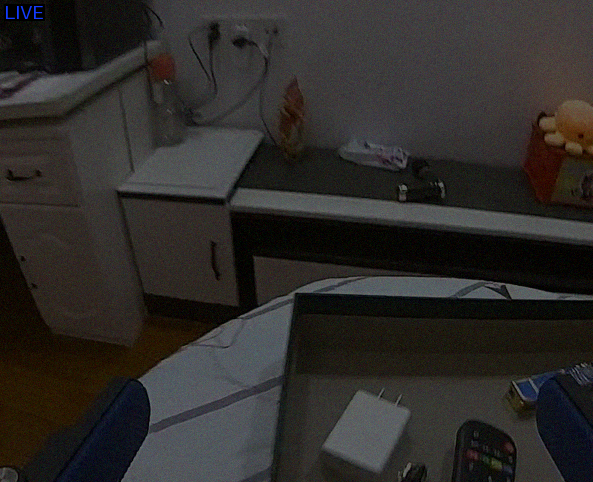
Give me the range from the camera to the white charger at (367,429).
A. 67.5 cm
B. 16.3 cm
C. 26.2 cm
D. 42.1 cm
C. 26.2 cm
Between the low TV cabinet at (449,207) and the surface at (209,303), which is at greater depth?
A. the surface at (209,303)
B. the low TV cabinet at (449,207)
A. the surface at (209,303)
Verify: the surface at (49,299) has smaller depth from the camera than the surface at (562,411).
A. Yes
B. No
B. No
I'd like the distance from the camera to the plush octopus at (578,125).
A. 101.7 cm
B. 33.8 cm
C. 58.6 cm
A. 101.7 cm
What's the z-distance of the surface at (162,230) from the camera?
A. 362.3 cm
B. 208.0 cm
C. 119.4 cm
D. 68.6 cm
C. 119.4 cm
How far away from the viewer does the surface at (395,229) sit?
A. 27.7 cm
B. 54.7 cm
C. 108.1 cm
C. 108.1 cm
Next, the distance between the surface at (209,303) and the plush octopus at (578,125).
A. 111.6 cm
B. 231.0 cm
A. 111.6 cm
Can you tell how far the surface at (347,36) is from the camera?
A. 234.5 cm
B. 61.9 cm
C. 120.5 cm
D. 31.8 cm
C. 120.5 cm
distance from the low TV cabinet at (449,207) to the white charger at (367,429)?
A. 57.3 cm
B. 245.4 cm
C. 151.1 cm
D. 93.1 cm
D. 93.1 cm
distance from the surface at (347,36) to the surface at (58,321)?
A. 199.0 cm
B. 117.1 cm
B. 117.1 cm
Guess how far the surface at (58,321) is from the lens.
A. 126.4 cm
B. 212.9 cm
A. 126.4 cm
